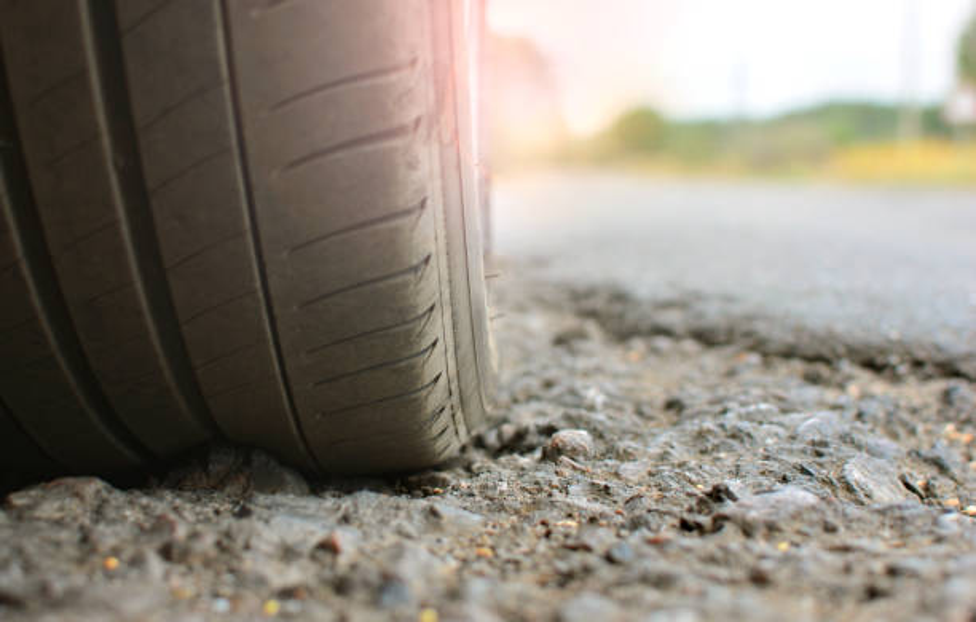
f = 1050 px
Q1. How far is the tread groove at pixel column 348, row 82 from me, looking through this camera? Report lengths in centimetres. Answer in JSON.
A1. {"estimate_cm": 24.3}

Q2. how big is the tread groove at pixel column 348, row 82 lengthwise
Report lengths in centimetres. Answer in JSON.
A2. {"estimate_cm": 3.7}

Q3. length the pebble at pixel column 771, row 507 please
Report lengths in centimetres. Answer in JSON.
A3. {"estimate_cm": 2.7}

